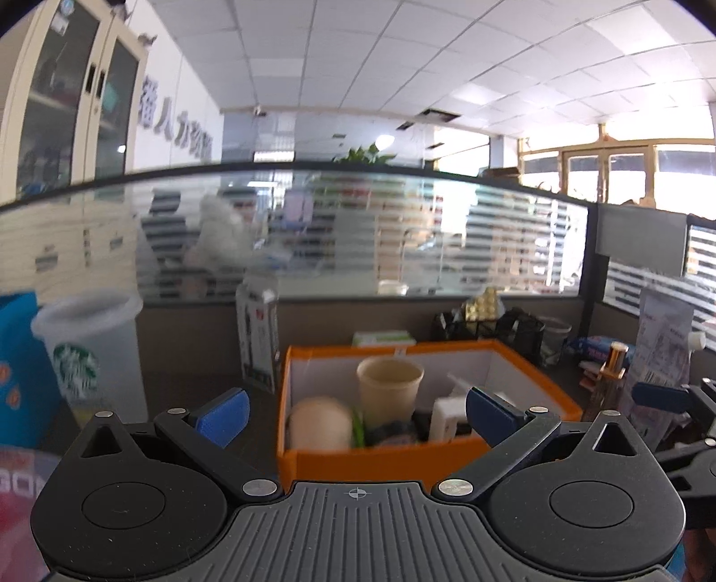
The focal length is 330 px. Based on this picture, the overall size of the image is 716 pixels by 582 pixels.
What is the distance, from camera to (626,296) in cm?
53.9

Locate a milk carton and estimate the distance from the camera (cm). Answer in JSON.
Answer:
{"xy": [258, 334], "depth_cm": 46.6}

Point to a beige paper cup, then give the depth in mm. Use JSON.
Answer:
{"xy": [390, 389], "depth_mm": 338}

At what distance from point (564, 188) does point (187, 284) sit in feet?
16.760

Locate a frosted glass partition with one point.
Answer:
(358, 233)

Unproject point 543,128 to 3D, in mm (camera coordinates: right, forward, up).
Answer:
(2839, 4010, 2775)

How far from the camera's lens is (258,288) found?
0.469 meters

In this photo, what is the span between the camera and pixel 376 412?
0.350m

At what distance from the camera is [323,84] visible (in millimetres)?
3358

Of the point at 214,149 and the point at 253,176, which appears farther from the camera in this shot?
the point at 214,149

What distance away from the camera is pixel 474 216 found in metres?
0.543

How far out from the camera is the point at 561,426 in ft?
0.272

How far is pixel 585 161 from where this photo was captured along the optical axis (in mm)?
3566

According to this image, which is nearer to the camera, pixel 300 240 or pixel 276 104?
pixel 300 240

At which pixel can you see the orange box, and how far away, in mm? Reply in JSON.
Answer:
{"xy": [381, 461], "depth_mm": 227}

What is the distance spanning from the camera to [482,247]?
56.1 centimetres

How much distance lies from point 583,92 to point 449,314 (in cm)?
378.6

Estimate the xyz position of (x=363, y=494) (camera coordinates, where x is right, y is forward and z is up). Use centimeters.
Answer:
(0.1, 5.8, -3.6)

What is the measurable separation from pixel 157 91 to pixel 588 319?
2.907 meters

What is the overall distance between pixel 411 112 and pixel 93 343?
16.697ft

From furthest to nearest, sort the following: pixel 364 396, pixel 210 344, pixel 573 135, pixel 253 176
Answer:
pixel 573 135
pixel 210 344
pixel 253 176
pixel 364 396
